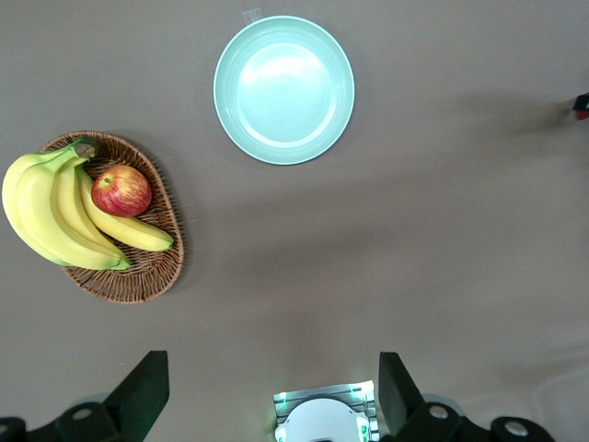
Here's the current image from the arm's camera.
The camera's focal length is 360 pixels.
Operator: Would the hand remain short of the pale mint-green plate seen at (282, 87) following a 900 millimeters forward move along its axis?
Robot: no
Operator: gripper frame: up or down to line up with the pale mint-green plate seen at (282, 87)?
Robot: up
